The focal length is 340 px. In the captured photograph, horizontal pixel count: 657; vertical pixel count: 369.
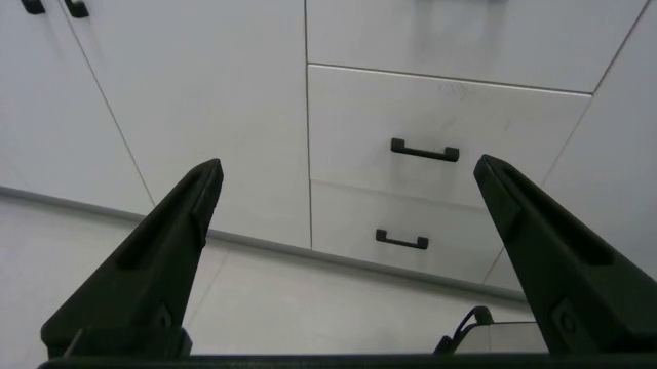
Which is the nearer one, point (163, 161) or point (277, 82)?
point (277, 82)

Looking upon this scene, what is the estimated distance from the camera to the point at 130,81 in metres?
0.577

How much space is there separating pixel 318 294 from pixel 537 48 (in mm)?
630

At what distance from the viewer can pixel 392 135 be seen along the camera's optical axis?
20.62 inches

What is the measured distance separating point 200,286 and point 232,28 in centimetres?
58.9

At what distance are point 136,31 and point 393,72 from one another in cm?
39.9

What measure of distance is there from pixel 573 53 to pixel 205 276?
0.817 meters

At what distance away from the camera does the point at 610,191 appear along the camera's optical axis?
506mm

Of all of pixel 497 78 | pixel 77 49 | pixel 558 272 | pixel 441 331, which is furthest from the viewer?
pixel 441 331

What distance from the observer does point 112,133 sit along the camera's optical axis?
26.47 inches

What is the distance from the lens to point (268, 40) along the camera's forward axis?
0.475 m

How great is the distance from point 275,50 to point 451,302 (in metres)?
0.653

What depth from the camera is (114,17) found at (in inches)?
20.08

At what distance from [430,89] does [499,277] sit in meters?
0.429

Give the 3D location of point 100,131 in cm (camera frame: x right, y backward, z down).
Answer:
(-46.4, -67.7, -12.1)

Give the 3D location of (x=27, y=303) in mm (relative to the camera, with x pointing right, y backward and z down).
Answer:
(-710, -788, 264)

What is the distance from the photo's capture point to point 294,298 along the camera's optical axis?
2.565 feet

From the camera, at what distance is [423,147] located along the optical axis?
1.718ft

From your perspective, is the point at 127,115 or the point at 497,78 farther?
the point at 127,115

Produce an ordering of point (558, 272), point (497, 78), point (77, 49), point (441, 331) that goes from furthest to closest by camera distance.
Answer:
1. point (441, 331)
2. point (77, 49)
3. point (497, 78)
4. point (558, 272)

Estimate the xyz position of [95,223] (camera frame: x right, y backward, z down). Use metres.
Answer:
(-0.653, -0.937, 0.091)

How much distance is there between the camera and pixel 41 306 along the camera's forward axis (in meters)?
0.782

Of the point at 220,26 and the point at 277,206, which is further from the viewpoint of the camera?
the point at 277,206
